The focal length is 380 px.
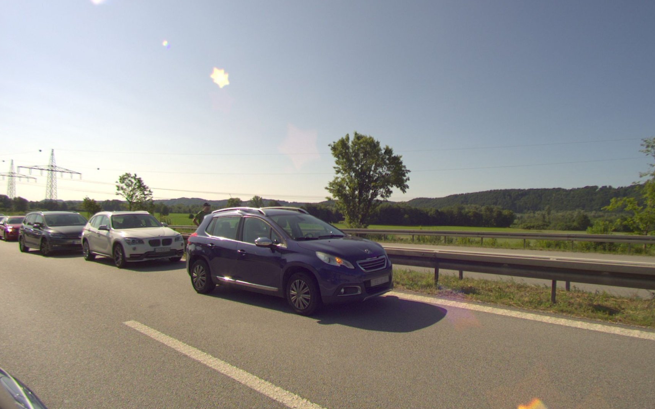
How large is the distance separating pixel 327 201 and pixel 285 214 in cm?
2472

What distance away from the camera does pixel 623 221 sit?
1982 centimetres

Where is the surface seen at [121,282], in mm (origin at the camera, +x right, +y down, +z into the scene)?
(-4468, 1640, 8296)

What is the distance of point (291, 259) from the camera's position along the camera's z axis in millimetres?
5479

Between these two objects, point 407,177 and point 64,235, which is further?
point 407,177

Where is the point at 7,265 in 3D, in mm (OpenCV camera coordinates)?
(-9822, 1809, 11721)

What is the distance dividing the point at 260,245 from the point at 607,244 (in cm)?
1934

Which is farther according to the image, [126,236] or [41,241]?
[41,241]

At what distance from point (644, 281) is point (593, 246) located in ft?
53.1

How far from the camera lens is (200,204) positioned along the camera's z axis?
11478 mm

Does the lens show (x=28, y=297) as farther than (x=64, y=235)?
No

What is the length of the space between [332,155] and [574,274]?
27.7m

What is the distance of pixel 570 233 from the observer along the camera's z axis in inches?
665

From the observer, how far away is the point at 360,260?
5.34m

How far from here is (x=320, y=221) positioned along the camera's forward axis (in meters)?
6.84

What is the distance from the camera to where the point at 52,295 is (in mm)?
7059

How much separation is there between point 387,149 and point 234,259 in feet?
84.9

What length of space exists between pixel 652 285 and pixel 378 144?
87.5ft

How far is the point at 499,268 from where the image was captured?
6202 millimetres

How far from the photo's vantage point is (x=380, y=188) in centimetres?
2853

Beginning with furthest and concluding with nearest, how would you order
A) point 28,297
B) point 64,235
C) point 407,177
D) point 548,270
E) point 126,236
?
point 407,177
point 64,235
point 126,236
point 28,297
point 548,270

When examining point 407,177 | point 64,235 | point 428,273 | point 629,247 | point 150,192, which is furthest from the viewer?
point 150,192

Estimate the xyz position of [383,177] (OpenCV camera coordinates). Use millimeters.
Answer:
(4543, -2116, 31095)
